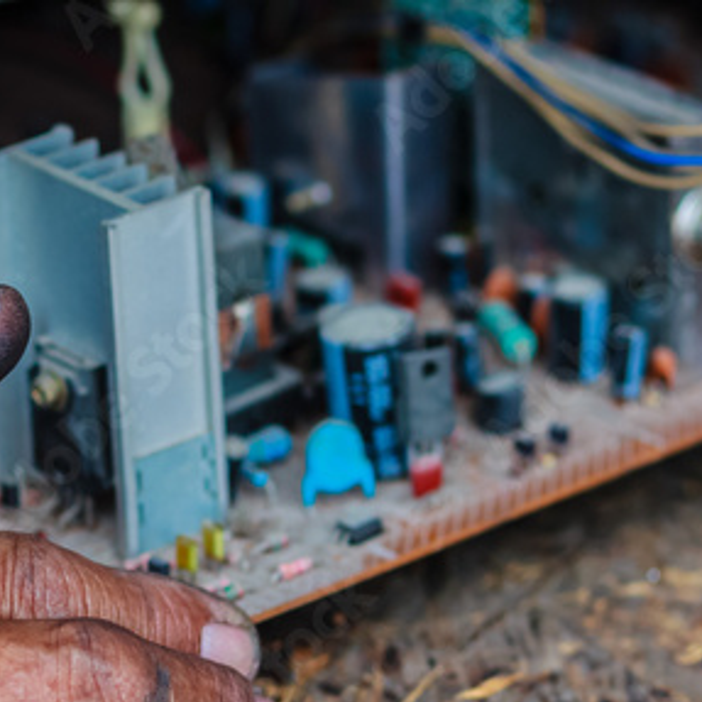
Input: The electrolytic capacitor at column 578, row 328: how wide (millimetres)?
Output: 11 mm
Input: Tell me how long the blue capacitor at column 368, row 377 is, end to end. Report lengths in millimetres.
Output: 31 mm
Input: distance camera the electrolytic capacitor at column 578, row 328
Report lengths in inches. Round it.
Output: 16 in
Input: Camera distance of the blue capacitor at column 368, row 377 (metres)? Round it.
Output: 0.38 m
